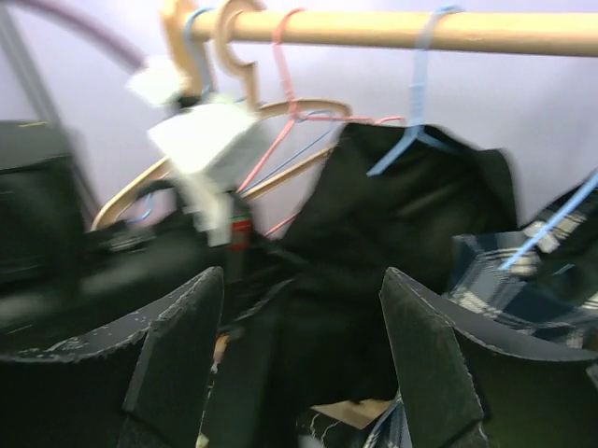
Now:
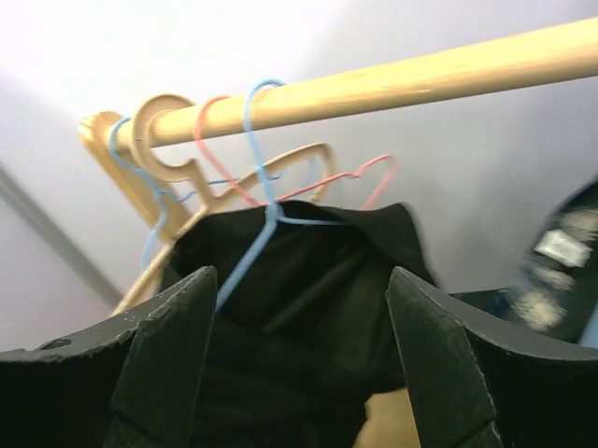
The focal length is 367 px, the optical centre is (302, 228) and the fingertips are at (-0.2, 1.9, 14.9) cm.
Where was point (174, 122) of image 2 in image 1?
[255, 22]
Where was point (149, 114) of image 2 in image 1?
[231, 10]
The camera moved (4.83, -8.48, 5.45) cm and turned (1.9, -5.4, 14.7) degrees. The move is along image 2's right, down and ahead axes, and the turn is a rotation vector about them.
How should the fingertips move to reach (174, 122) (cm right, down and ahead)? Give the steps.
Match in image 1: (255, 22)
Lens distortion: small
With the camera's turn undone = (255, 22) rotated by (-1.9, 5.4, -14.7) degrees = (242, 54)
Parallax in x = 242 - 174 = 68 px
Pixels from centre = 242 - 302 = -60 px
Depth = (focal length · move right - pixels from centre · move ahead) / parallax = (367 · 4.83 - (-60) · 5.45) / 68 = (1772.61 - (-327)) / 68 = 2099.61 / 68 = 30.9 cm
Right of the camera = (x - centre x) · depth / focal length = (174 - 302) · 30.9 / 367 = -10.8 cm
Down from the camera = (y - centre y) · depth / focal length = (122 - 228) · 30.9 / 367 = -8.9 cm
From the fingertips = (right, down, depth) - fingertips = (-10.8, -8.9, 30.9) - (-0.2, 1.9, 14.9) = (-10.6, -10.8, 16.0) cm
Would the fingertips close on that exact spot? no
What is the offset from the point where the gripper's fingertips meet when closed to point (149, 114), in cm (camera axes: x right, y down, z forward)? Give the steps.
Match in image 1: (231, 10)
Lens distortion: small
With the camera's turn undone = (231, 10) rotated by (-1.9, 5.4, -14.7) degrees = (218, 50)
Parallax in x = 218 - 149 = 69 px
Pixels from centre = 218 - 302 = -84 px
Depth = (focal length · move right - pixels from centre · move ahead) / parallax = (367 · 4.83 - (-84) · 5.45) / 69 = (1772.61 - (-457.8)) / 69 = 2230.41 / 69 = 32.3 cm
Right of the camera ≈ -13.6 cm
Down from the camera ≈ -10.1 cm
From the fingertips = (right, down, depth) - fingertips = (-13.6, -10.1, 32.3) - (-0.2, 1.9, 14.9) = (-13.4, -12.0, 17.4) cm
Would the fingertips close on that exact spot? no
